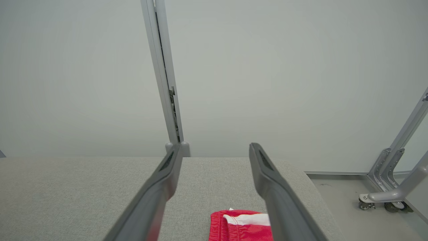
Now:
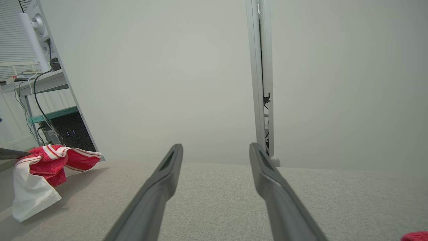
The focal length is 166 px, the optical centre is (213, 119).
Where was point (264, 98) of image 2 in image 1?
[170, 91]
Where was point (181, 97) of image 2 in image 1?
[81, 86]
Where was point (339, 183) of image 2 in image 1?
[204, 170]
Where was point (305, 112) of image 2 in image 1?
[203, 104]
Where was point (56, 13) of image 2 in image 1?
out of view
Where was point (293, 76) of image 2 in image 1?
[192, 72]
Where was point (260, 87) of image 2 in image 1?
[164, 81]
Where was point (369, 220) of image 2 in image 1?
[206, 200]
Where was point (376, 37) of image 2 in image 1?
[253, 47]
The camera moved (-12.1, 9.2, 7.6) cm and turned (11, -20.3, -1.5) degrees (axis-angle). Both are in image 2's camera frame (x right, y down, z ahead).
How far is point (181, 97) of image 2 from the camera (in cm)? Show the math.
Match in image 1: (81, 86)
Lens distortion: small
Without the rotation = (81, 86) rotated by (-11, 20.3, 1.5) degrees = (160, 119)
Parallax in y = 119 - 97 = 22 px
Pixels from centre = 119 - 119 = 0 px
Depth = (focal length * move down - pixels from centre * move ahead) / parallax = (166 * 9.2 - 0 * 7.6) / 22 = (1527.2 - 0) / 22 = 1527.2 / 22 = 69.4 cm
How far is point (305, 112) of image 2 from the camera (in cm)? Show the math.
Match in image 1: (203, 104)
Lens distortion: small
Without the rotation = (203, 104) rotated by (-11, 20.3, 1.5) degrees = (263, 137)
Parallax in x = 263 - 305 = -42 px
Pixels from centre = 263 - 213 = 50 px
Depth = (focal length * move right - pixels from centre * move ahead) / parallax = (166 * (-12.1) - 50 * 7.6) / (-42) = (-2008.6 - 380) / (-42) = -2388.6 / (-42) = 56.9 cm
